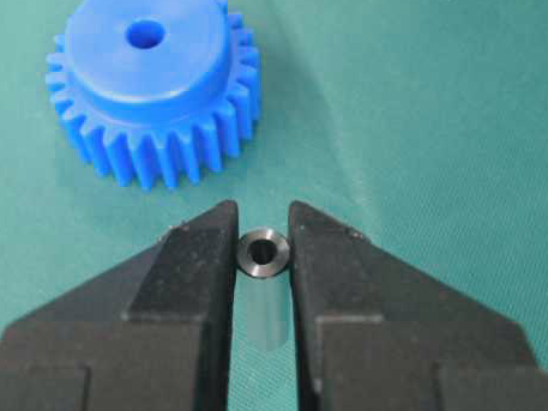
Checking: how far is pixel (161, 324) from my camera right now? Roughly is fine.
9 centimeters.

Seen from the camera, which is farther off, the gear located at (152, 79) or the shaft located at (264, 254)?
The gear.

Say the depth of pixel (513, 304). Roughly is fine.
27 centimeters.

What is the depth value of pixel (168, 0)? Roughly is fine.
28 centimeters.

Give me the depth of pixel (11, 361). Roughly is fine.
8 centimeters.

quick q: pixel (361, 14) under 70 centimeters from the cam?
Yes.

